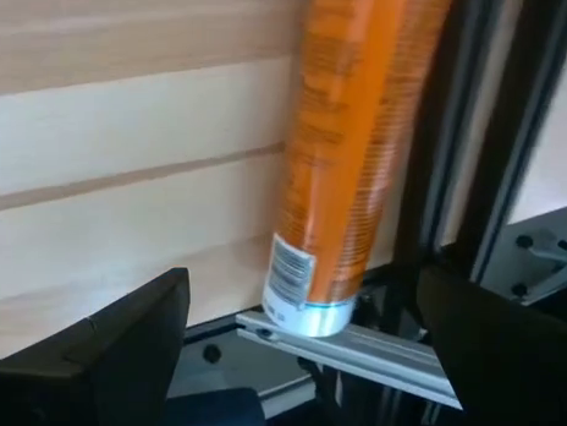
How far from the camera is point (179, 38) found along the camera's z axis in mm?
154

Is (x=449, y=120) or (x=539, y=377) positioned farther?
(x=449, y=120)

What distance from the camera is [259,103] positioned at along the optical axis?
18.4 centimetres

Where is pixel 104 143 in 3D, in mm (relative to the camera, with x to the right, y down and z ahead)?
(-77, -30, 164)

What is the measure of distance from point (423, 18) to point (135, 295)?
0.133m

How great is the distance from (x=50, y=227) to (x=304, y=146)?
0.394 feet

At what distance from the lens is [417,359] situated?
0.754 feet

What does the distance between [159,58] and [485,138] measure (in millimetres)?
204

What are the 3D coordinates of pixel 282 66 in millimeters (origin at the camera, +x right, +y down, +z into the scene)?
(0, -67, 179)

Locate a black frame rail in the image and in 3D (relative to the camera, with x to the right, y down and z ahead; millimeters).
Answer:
(489, 140), at (131, -46, 254)

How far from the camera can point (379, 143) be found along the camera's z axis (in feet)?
0.539

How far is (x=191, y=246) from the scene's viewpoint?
213 mm

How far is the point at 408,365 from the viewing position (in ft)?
0.746

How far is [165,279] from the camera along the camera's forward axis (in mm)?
95

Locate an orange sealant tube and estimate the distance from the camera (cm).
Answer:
(351, 137), 15.8 cm

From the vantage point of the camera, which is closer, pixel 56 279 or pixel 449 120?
pixel 56 279

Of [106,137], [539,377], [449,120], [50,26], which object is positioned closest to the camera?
[539,377]

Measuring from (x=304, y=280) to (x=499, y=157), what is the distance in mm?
159

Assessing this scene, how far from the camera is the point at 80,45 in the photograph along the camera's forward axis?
14.1 cm
